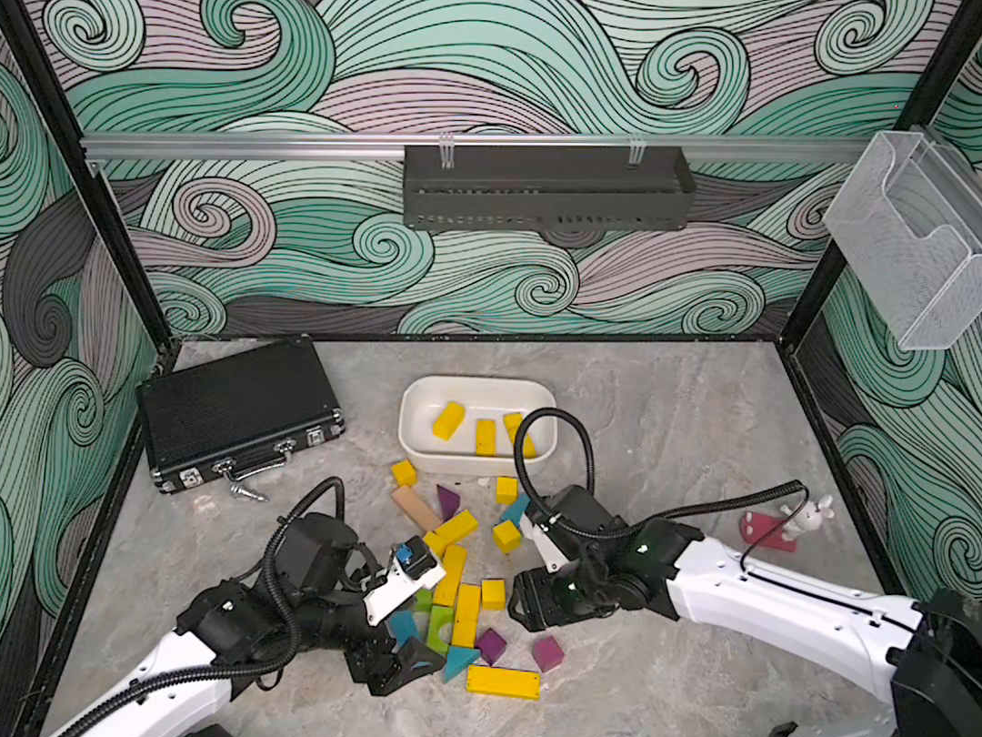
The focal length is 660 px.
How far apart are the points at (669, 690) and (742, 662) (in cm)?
10.7
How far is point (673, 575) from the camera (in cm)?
57.2
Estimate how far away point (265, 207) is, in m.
1.075
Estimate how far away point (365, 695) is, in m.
0.835
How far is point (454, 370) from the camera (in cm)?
119.1
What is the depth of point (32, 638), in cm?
89.4
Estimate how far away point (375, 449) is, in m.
1.081
